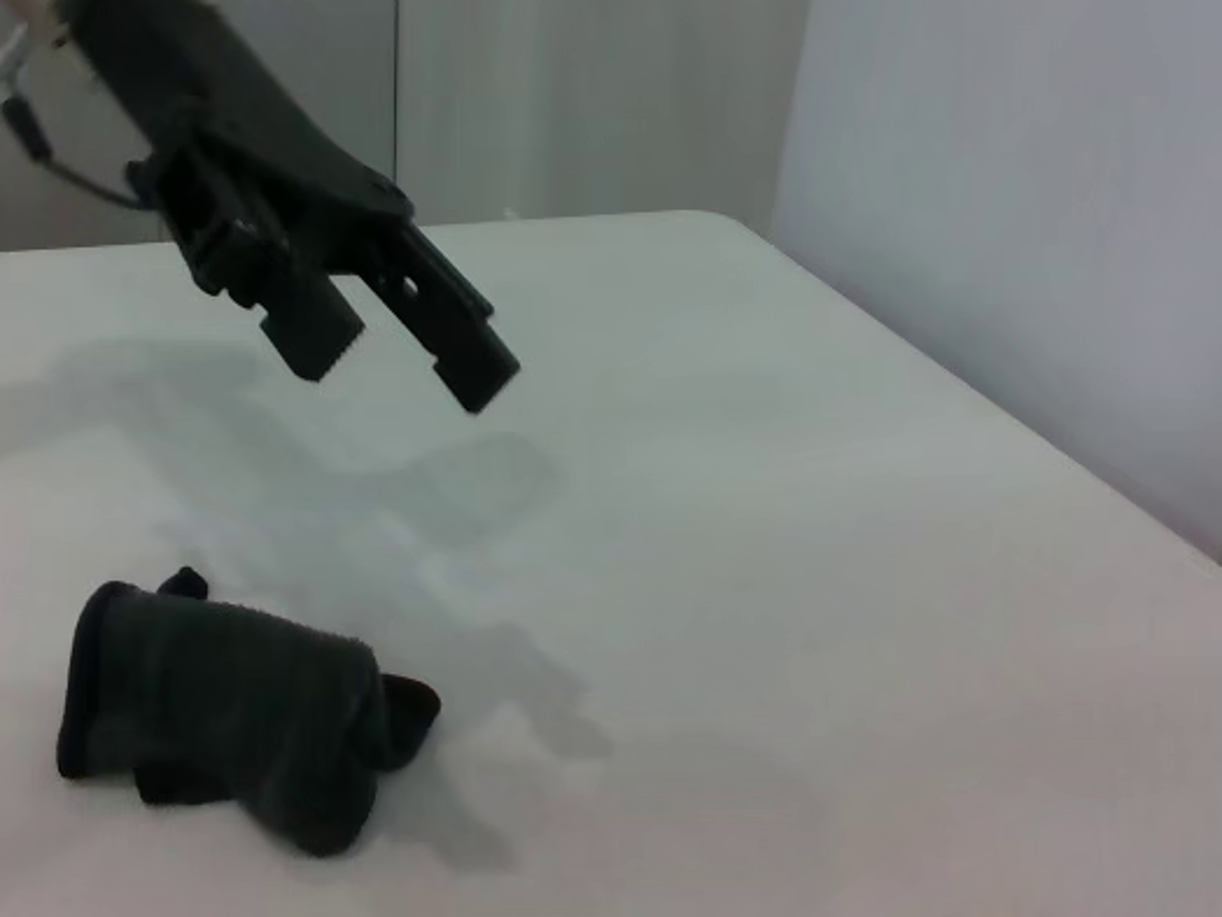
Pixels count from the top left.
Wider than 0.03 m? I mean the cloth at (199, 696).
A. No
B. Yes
B.
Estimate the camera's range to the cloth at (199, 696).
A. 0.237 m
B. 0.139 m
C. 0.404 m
C.
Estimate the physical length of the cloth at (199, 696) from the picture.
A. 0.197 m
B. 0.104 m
B.
